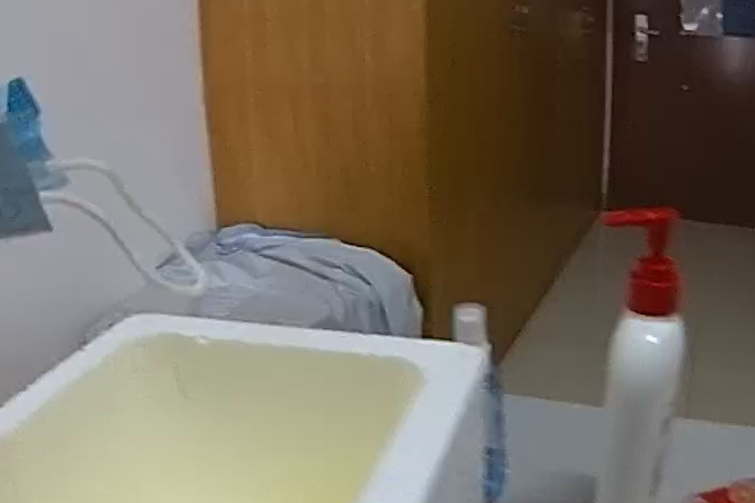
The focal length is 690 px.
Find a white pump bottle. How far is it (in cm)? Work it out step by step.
Location: (647, 358)
Endpoints: (606, 382), (680, 385)
Size in the image = sqrt((680 - 606)^2 + (385 - 382)^2) = 74 px
Actual size ≈ 3.9 cm
Distance = focal length * actual size / size in the image = 690 * 3.9 / 74 = 36.4 cm
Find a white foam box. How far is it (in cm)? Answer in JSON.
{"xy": [314, 465], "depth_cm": 30.7}
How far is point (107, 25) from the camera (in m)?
1.215
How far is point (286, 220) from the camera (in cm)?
162.6
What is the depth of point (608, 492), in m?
0.369
